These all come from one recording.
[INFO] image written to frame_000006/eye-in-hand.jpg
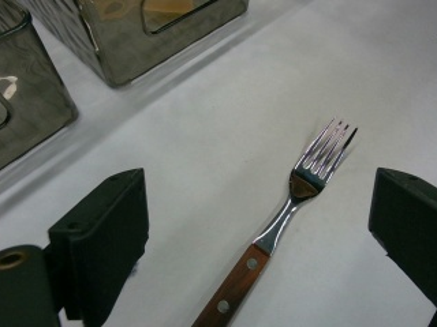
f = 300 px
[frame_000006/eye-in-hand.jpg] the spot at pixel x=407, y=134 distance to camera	22.0 centimetres
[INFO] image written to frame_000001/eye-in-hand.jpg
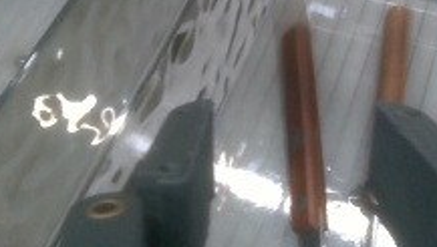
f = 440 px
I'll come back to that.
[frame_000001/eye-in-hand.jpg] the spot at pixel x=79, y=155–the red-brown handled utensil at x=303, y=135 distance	10.0 centimetres
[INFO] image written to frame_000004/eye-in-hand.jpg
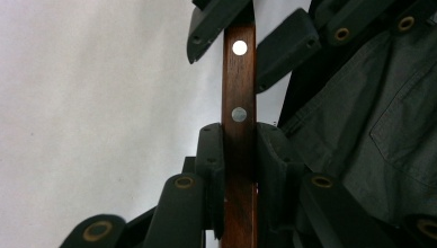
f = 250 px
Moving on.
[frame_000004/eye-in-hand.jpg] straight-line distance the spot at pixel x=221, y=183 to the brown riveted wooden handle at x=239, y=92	3.4 centimetres
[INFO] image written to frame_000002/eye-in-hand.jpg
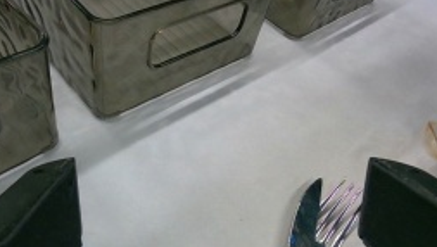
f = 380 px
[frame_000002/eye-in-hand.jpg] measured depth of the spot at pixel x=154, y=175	22.5 centimetres
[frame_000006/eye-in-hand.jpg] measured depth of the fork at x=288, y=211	18.7 centimetres
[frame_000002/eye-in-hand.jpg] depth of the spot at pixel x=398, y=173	8.7 centimetres
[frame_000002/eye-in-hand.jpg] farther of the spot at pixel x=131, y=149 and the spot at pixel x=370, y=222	the spot at pixel x=131, y=149
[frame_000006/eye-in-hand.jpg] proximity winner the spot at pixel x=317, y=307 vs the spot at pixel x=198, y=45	the spot at pixel x=317, y=307
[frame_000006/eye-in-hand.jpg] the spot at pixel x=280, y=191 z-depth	19.4 centimetres
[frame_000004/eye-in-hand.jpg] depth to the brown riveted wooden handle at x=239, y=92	8.7 centimetres
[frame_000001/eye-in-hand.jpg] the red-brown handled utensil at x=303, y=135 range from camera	19.7 centimetres
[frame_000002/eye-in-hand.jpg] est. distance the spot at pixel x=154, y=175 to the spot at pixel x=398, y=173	16.1 centimetres
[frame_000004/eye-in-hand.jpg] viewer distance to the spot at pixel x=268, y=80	11.1 centimetres
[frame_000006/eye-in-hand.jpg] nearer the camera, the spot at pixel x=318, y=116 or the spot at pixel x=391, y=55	the spot at pixel x=318, y=116
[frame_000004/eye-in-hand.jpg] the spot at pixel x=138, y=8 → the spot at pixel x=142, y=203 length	12.3 centimetres
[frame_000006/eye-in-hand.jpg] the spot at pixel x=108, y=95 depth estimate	22.2 centimetres
